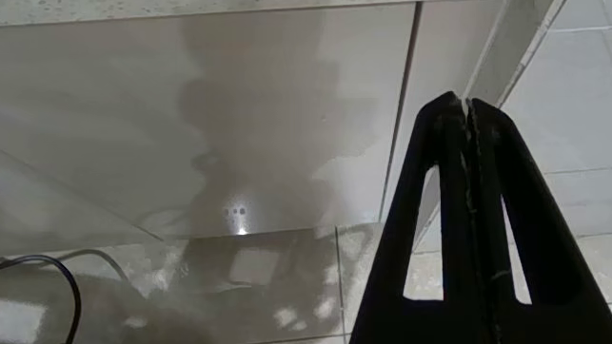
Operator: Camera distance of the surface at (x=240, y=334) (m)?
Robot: 1.153 m.
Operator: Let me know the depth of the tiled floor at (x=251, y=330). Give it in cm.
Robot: 115.3 cm.
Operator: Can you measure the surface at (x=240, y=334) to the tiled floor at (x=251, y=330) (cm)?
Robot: 2.2 cm.
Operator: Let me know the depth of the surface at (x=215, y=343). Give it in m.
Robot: 1.153 m.
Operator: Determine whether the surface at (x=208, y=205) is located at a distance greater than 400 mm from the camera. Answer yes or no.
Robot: Yes.
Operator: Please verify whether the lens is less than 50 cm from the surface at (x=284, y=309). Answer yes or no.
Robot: No.
